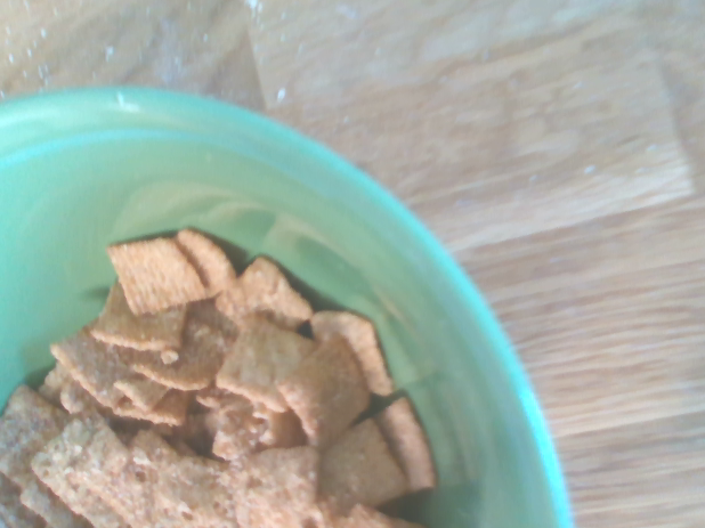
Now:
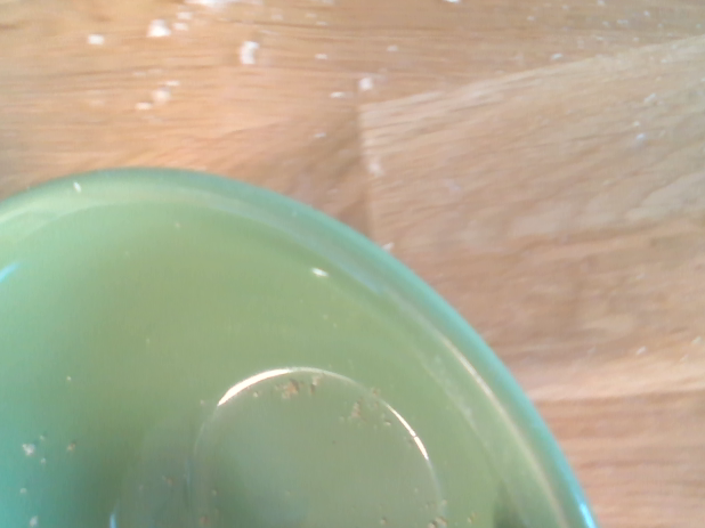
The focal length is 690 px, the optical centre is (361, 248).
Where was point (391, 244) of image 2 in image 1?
[284, 91]
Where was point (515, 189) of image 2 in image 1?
[423, 7]
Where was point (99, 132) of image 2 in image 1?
out of view
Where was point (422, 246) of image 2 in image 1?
[322, 89]
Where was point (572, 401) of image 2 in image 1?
[517, 241]
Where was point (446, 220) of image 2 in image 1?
[347, 54]
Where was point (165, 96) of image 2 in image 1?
out of view
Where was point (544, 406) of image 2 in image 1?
[486, 252]
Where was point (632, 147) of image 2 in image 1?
out of view
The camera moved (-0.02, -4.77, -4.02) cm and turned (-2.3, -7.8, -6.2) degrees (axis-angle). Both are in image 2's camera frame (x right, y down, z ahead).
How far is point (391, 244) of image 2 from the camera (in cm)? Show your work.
Same point in image 1: (284, 91)
Lens distortion: small
With the camera's turn undone = (284, 91) rotated by (2.3, 7.8, 6.2) degrees = (397, 60)
Disparity in y = 60 - 244 = -184 px
Pixels from centre = 60 - 248 = -188 px
Depth = (focal length * move down - pixels from centre * move ahead) / disparity = (690 * (-4.77) - (-188) * (-4.02)) / (-184) = (-3291.3 - 755.76) / (-184) = -4047.06 / (-184) = 22.0 cm
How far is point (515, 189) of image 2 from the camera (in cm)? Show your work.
Same point in image 1: (423, 7)
Lens distortion: small
With the camera's turn undone = (423, 7) rotated by (2.3, 7.8, 6.2) degrees = (550, -17)
Disparity in y = -17 - 189 = -206 px
Pixels from centre = -17 - 248 = -265 px
Depth = (focal length * move down - pixels from centre * move ahead) / disparity = (690 * (-4.77) - (-265) * (-4.02)) / (-206) = (-3291.3 - 1065.3) / (-206) = -4356.6 / (-206) = 21.1 cm
